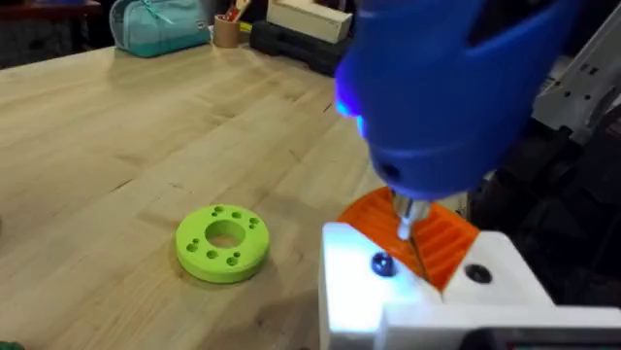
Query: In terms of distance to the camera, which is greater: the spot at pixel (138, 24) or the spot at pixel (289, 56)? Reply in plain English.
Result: Between the spot at pixel (289, 56) and the spot at pixel (138, 24), the one that lies farther from the camera is the spot at pixel (289, 56).
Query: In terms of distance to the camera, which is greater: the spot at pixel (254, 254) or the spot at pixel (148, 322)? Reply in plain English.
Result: Between the spot at pixel (148, 322) and the spot at pixel (254, 254), the one that lies farther from the camera is the spot at pixel (254, 254).
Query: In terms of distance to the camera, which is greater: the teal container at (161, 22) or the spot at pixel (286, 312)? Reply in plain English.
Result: Between the spot at pixel (286, 312) and the teal container at (161, 22), the one that lies farther from the camera is the teal container at (161, 22).
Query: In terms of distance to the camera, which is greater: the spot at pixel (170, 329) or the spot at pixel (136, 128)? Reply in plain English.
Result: Between the spot at pixel (136, 128) and the spot at pixel (170, 329), the one that lies farther from the camera is the spot at pixel (136, 128).
